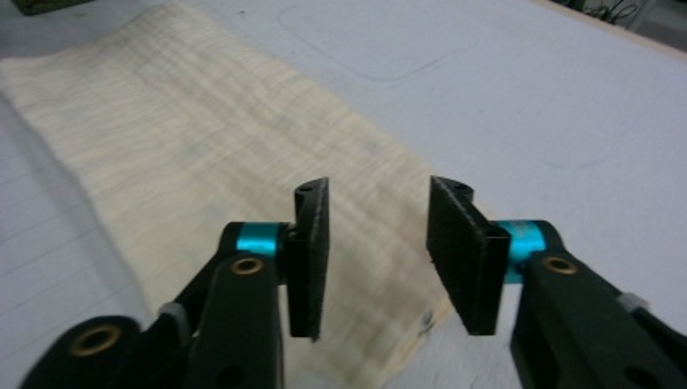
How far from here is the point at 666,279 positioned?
16.6 centimetres

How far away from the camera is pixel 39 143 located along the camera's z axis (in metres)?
0.204

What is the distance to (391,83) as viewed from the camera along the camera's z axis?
10.03 inches

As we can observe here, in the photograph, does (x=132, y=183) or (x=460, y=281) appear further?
(x=132, y=183)

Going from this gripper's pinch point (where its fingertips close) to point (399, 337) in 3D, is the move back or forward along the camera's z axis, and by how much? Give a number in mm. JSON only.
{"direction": "forward", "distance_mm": 31}

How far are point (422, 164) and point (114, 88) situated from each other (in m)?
0.213

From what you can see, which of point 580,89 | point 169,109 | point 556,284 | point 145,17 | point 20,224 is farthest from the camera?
point 145,17

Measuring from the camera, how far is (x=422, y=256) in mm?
167

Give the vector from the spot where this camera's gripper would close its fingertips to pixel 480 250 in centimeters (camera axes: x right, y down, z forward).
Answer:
(1.9, 0.5, -4.1)

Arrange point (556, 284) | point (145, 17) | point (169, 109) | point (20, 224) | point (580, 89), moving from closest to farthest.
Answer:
point (556, 284)
point (20, 224)
point (169, 109)
point (580, 89)
point (145, 17)

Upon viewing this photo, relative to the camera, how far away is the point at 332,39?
291 millimetres

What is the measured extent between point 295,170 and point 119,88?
0.146m

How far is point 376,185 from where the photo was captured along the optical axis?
194mm

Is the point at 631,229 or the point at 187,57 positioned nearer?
the point at 631,229

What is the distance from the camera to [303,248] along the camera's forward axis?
7.5 cm

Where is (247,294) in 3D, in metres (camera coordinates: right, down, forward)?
(-0.017, 0.018, 0.062)

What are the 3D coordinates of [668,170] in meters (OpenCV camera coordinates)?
(0.196, -0.014, 0.211)

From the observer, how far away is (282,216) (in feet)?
0.584

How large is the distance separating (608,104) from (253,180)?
0.829 feet

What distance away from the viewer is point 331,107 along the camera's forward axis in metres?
0.234

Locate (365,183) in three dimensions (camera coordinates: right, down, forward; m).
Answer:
(0.012, -0.006, 0.195)

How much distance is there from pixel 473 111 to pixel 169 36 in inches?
9.65

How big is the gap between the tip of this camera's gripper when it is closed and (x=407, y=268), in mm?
62

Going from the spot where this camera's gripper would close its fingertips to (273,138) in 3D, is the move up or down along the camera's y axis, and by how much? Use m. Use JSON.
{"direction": "up", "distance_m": 0.040}

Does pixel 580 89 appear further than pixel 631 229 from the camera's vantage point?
Yes

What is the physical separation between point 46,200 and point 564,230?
10.50 inches

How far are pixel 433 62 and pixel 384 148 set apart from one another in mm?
109
